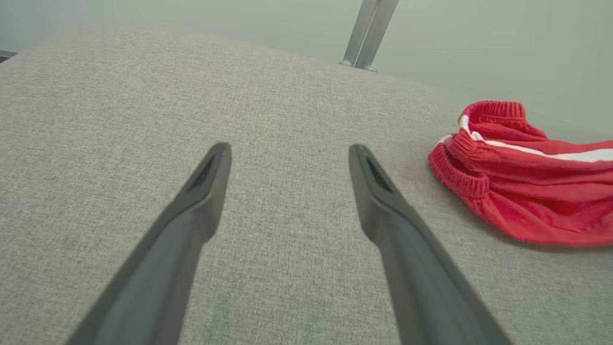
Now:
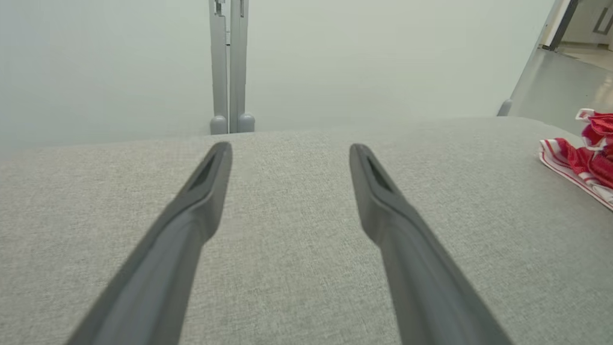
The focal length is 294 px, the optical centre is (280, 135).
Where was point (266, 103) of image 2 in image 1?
[394, 62]
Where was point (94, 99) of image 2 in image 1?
[250, 17]
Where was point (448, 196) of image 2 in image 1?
hidden
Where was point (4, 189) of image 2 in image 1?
[214, 57]
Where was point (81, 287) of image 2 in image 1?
[280, 132]
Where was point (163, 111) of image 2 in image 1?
[301, 44]
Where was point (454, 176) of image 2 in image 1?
hidden
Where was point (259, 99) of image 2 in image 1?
[389, 57]
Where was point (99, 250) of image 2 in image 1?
[289, 115]
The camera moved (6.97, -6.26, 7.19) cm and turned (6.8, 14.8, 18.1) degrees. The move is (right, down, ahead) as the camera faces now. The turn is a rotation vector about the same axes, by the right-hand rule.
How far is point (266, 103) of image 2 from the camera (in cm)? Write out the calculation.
In image 1: (394, 62)
Lens distortion: small
Without the rotation = (394, 62) rotated by (-6.8, -14.8, -18.1) degrees = (292, 83)
Parallax in x = 292 - 266 = 26 px
Pixels from centre = 292 - 280 = 12 px
Depth = (focal length * move right - pixels from centre * move ahead) / parallax = (294 * 6.97 - 12 * 7.19) / 26 = (2049.18 - 86.28) / 26 = 1962.9 / 26 = 75.5 cm
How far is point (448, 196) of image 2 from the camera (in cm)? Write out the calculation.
In image 1: hidden, so can't triangulate
Depth by eye: about 30.2 cm
